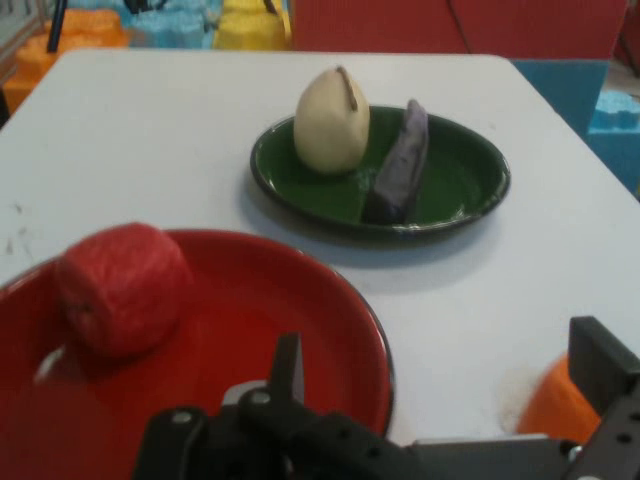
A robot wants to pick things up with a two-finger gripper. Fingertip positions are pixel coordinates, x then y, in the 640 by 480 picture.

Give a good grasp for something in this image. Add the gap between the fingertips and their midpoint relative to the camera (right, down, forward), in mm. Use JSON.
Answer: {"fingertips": [[44, 303], [202, 273]], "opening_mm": 90, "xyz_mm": [-116, 29, 364]}

